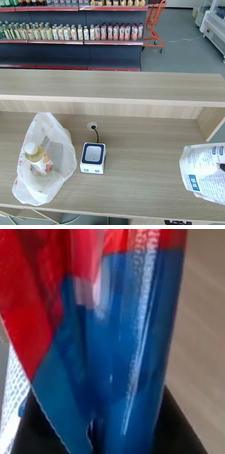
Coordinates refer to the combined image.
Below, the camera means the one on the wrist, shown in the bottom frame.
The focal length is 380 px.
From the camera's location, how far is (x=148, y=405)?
7.0 cm

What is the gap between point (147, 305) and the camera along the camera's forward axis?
2.47 inches

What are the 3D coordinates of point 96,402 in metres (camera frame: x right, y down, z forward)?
(-0.003, 0.012, 0.074)

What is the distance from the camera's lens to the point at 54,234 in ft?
0.218

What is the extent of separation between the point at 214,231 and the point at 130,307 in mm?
514

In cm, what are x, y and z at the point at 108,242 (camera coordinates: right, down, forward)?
(-0.1, -1.7, 6.4)

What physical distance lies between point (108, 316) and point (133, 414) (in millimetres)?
19

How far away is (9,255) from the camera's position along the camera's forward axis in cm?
6.3

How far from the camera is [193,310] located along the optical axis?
0.488m

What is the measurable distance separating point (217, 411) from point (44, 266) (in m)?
0.395

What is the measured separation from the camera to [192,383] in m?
0.447

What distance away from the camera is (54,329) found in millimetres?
69

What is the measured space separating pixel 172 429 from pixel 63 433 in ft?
0.083

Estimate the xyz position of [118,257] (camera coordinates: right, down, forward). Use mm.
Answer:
(1, -14, 64)

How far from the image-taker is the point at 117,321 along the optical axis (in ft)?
0.219

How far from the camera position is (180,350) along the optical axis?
1.527 feet
